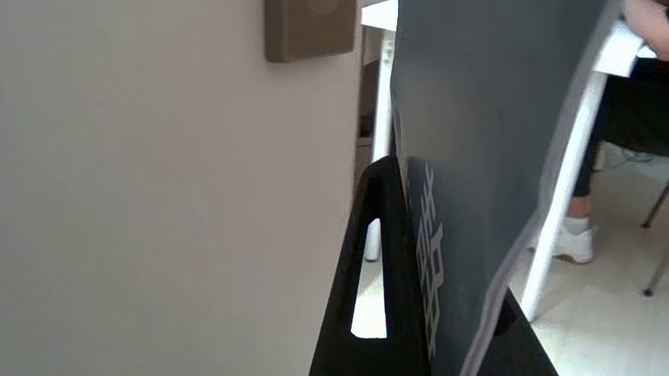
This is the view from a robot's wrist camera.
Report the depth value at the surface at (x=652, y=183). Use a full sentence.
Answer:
The z-distance from the camera to the surface at (x=652, y=183) is 202.4 centimetres.
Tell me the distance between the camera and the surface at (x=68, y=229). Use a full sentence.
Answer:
The distance from the camera to the surface at (x=68, y=229) is 34.2 centimetres.
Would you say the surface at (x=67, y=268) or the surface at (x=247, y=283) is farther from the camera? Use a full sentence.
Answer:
Between the surface at (x=67, y=268) and the surface at (x=247, y=283), the one lying at greater depth is the surface at (x=247, y=283).
